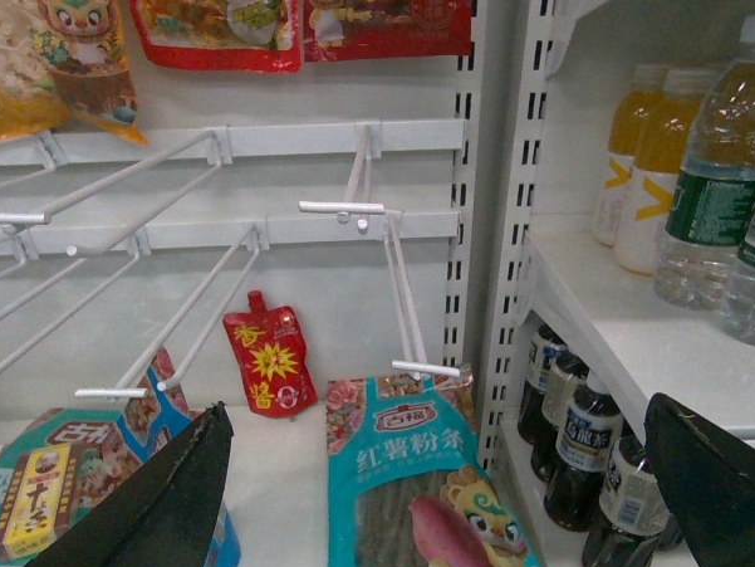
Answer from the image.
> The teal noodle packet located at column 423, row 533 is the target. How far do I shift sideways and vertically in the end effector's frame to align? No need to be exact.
right by 2 centimeters; down by 34 centimeters
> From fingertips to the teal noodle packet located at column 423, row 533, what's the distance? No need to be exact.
41 centimeters
